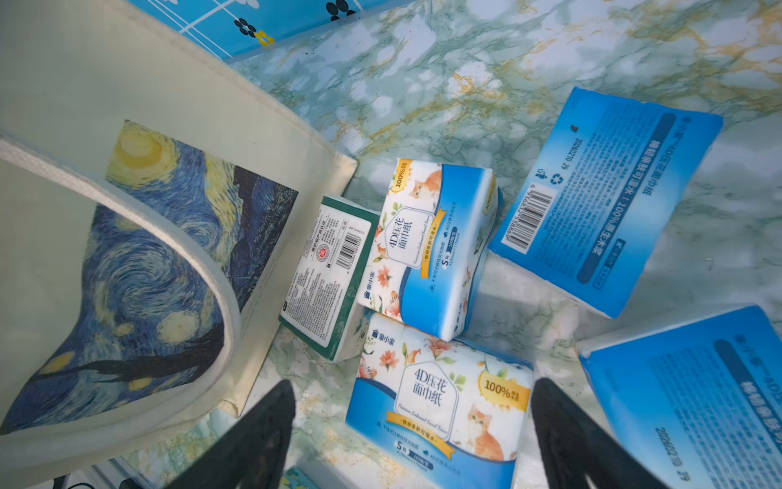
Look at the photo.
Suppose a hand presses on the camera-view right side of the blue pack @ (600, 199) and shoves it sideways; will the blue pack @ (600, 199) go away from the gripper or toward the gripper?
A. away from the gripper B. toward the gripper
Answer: B.
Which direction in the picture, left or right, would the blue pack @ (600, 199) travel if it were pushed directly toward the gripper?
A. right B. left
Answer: B.
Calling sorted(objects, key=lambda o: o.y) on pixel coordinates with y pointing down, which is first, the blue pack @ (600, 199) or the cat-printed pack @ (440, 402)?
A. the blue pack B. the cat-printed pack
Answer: A.
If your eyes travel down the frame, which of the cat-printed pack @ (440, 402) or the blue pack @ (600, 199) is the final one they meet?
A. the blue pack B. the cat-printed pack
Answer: B.
